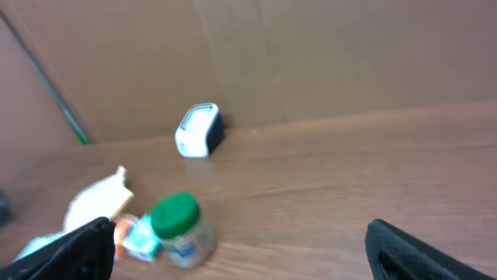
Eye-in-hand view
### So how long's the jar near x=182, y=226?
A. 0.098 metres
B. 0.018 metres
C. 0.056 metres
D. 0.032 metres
A

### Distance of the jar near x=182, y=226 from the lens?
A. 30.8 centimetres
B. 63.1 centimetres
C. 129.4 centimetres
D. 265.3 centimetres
A

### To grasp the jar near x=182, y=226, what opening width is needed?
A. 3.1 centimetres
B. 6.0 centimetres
B

